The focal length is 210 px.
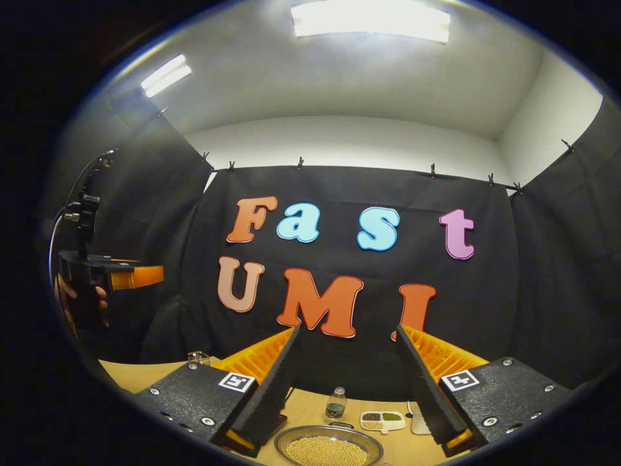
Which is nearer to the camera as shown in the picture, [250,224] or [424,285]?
[424,285]

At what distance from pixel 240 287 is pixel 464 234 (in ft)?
3.208

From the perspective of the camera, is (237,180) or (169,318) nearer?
(169,318)

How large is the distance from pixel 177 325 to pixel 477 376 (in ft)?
3.707

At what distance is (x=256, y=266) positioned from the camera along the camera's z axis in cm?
90.6

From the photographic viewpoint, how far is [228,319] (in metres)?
0.850

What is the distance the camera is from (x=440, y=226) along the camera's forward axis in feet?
2.394

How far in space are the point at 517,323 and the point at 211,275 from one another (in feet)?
4.466

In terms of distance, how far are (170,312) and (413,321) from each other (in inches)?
42.41

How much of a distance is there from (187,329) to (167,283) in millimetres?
268

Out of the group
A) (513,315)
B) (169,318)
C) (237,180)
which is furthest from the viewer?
(237,180)

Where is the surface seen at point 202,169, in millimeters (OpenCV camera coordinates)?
(-667, -447, 1125)

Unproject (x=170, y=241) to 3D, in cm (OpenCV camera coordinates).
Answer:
(-72.0, 2.4, 91.4)

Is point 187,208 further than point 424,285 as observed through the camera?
Yes

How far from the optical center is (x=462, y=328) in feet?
1.837

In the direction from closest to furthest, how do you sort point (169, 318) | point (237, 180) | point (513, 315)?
point (513, 315) → point (169, 318) → point (237, 180)

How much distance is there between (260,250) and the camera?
93.4 cm

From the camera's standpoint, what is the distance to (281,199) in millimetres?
1016

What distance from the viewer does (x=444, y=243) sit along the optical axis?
2.298ft

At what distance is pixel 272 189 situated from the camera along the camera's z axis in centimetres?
105.2

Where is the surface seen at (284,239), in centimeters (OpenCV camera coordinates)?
(-11.5, 2.8, 93.1)

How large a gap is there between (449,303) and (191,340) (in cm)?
116.7

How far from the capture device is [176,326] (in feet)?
2.583
